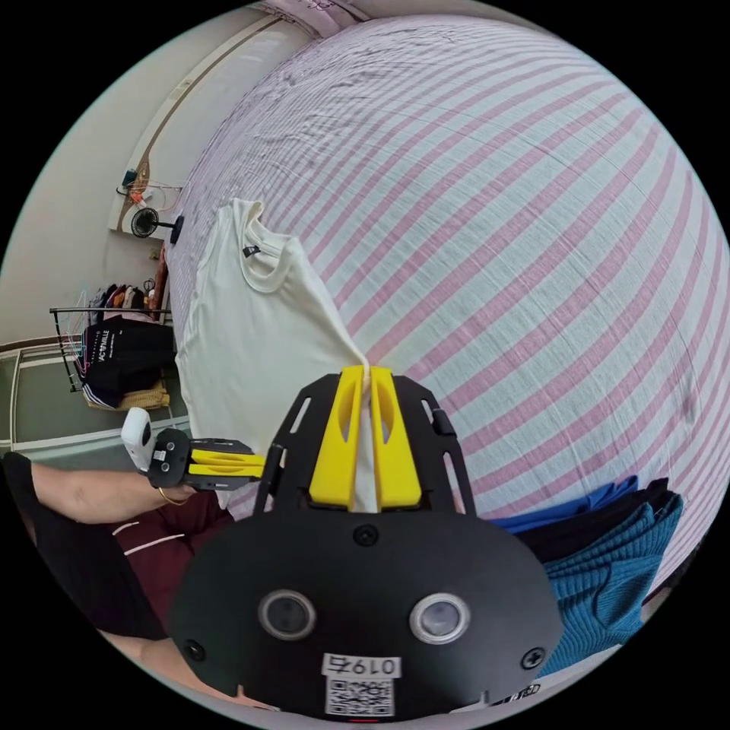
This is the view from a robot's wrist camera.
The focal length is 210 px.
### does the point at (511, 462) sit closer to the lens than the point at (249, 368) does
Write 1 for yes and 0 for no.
1

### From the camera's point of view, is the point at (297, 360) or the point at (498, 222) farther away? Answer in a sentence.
The point at (297, 360) sits farther back.

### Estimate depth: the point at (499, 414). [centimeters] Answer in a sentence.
I'd estimate 14.1 cm.

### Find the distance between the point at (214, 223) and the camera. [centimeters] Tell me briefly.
Approximately 44.4 cm.

